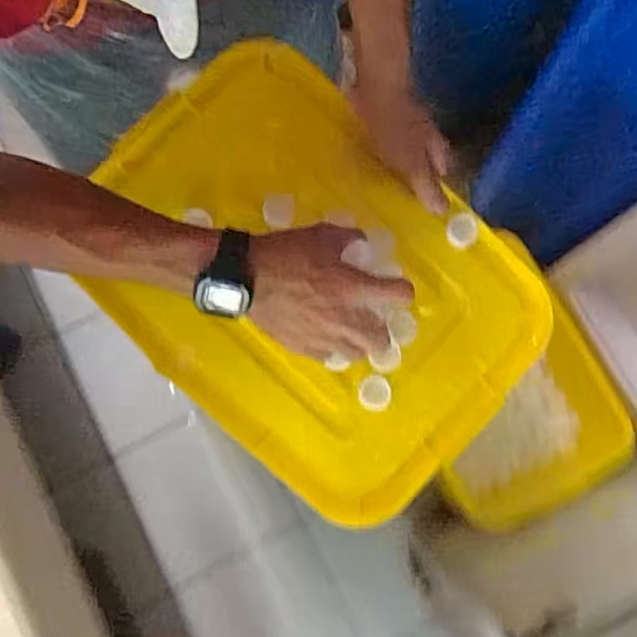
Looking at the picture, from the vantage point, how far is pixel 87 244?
0.457 metres

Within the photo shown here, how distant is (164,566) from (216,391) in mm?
883

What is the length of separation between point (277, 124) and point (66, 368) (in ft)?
3.306

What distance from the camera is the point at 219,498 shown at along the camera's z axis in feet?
4.583

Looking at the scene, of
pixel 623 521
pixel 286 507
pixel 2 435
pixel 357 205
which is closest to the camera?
pixel 357 205

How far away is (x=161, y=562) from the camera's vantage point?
1295mm

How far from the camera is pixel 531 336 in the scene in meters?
0.573

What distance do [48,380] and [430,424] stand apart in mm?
1090

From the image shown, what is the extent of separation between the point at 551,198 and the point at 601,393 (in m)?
0.302

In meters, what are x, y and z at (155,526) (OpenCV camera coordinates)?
(-0.340, 0.434, 1.319)

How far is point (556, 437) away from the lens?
1.044 m

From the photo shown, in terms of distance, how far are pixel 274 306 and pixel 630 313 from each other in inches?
27.20

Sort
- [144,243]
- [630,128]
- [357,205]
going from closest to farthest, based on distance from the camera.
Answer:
[144,243], [357,205], [630,128]

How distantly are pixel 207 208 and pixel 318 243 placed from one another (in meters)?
0.132

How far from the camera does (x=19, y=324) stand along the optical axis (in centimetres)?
139.5

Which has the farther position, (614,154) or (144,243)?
(614,154)

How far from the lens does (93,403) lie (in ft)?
4.549

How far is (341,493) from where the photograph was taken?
0.561m

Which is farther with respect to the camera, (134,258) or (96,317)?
(96,317)

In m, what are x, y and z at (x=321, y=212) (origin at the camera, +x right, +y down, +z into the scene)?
(0.003, -0.096, 0.572)

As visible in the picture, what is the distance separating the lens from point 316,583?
54.28 inches

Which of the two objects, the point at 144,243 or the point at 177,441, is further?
the point at 177,441

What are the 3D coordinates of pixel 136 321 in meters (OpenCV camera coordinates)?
(-0.158, 0.003, 0.548)
